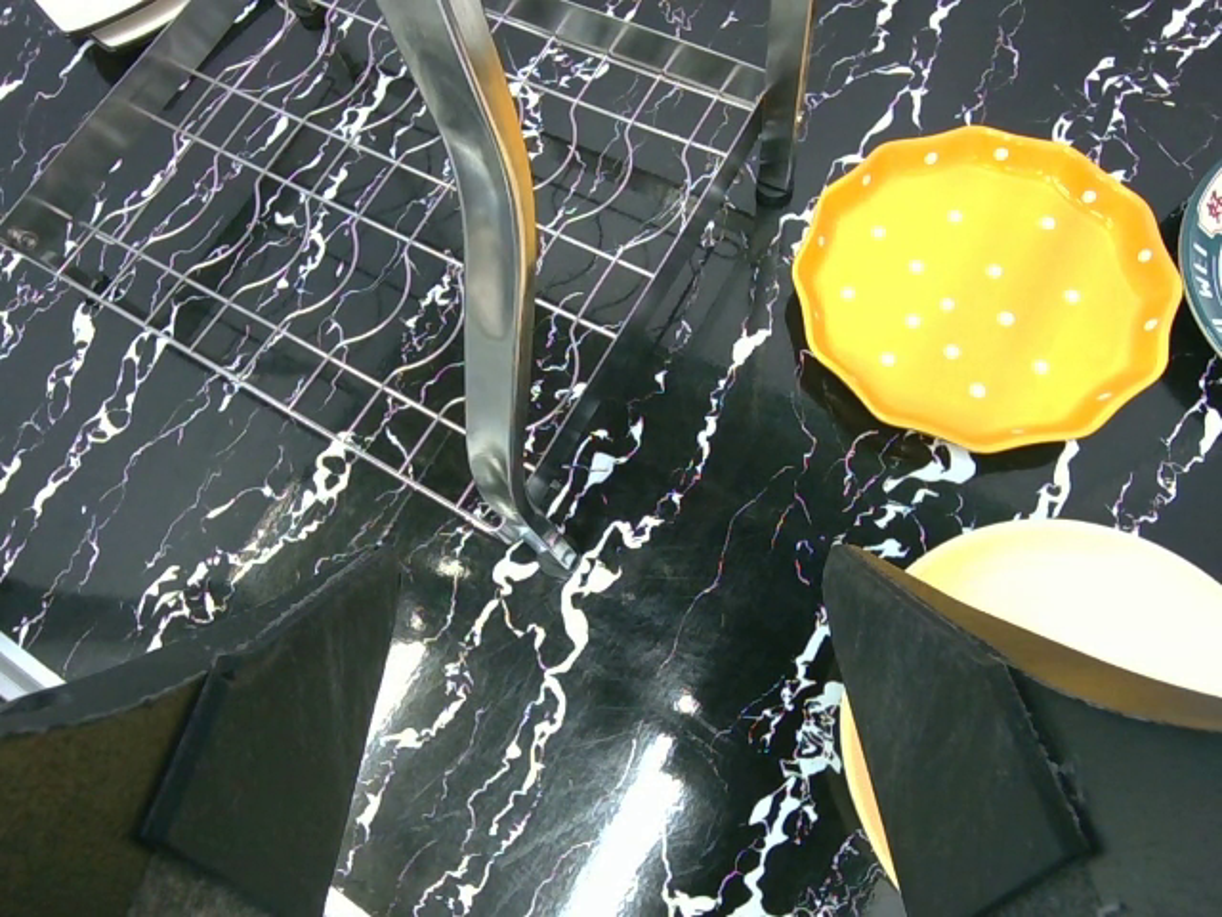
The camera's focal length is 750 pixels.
What's the orange plate located at column 990, row 291's width, in inches? Tell me briefly.
About 7.5 in across.

